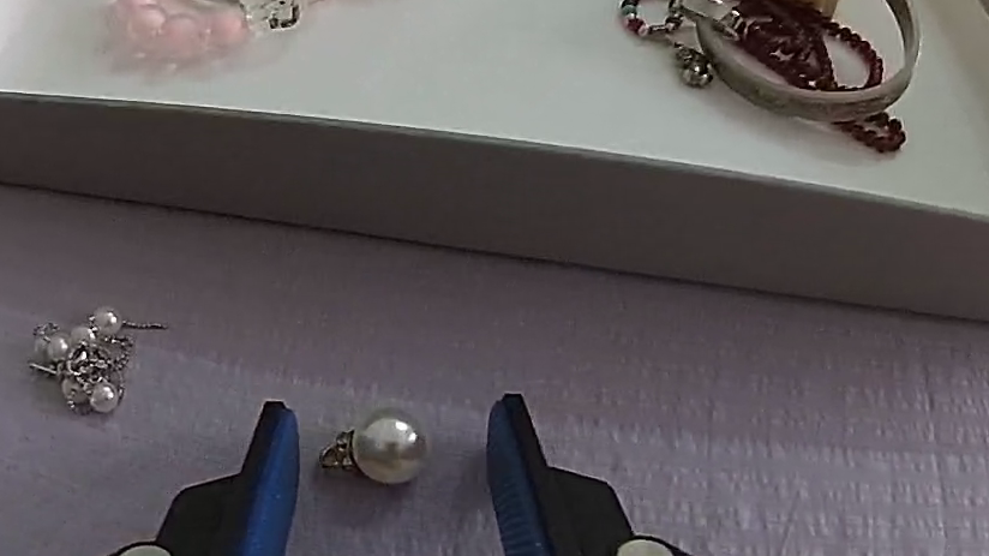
**Question:** which is deeper the pearl seen at x=385, y=449 or the white shallow tray seen at x=486, y=107
**Answer:** white shallow tray

**Question:** Width of the pearl seen at x=385, y=449 greater than 2.5 cm?
**Answer:** No.

**Question:** If I drew a straight line from the white shallow tray seen at x=486, y=107 to the pearl seen at x=385, y=449, how long would it be? Give it in centimeters. Roughly is fine. Leave out the unit.
**Answer:** 9

